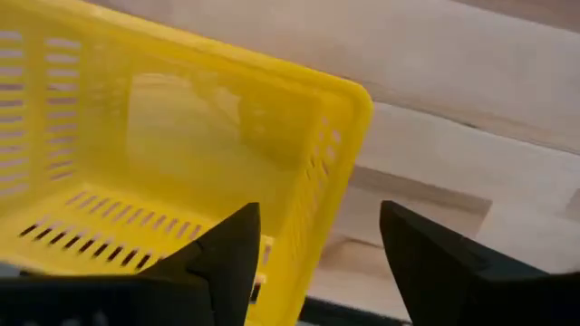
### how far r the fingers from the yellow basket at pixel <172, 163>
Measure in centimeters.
11.0 cm

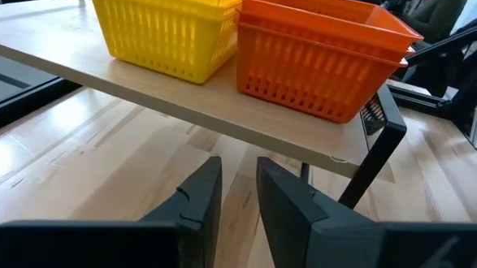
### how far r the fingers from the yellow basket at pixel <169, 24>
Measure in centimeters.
13.1 cm

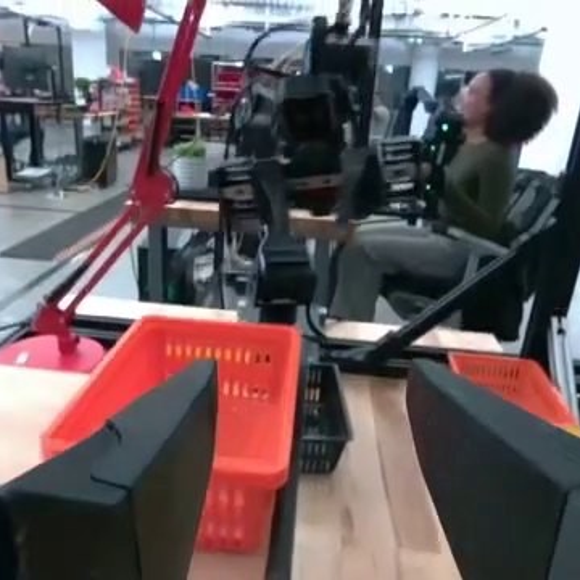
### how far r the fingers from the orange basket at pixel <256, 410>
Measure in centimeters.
27.5 cm

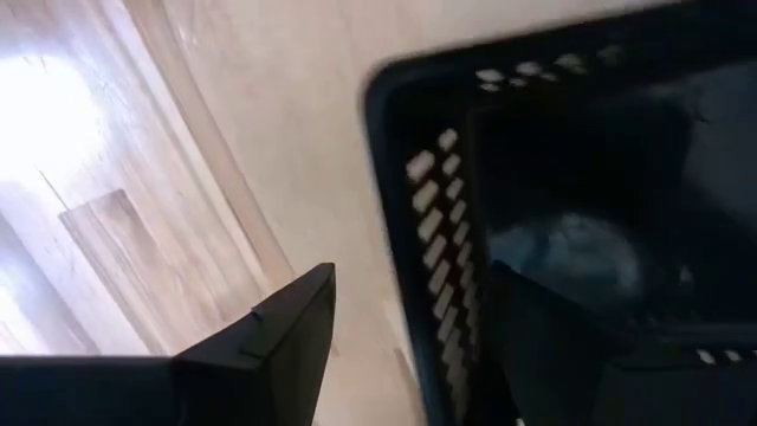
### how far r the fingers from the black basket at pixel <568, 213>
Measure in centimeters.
6.3 cm

